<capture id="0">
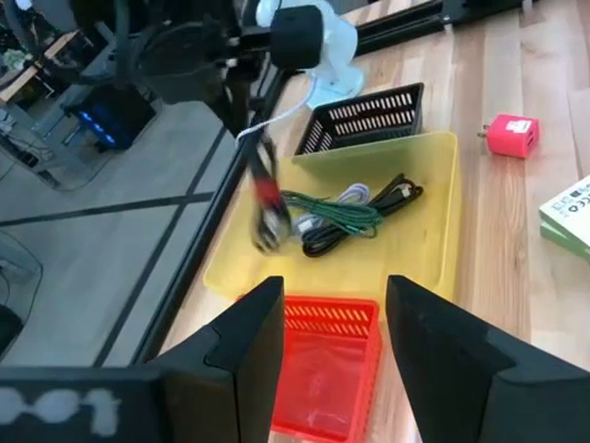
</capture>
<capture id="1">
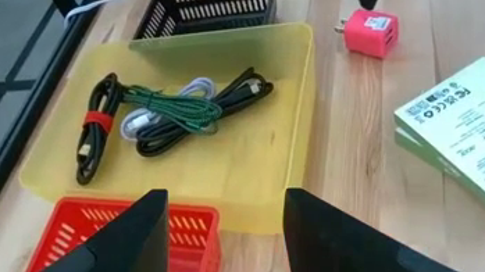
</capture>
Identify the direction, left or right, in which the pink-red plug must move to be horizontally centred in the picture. Left
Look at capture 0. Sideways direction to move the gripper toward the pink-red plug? Right
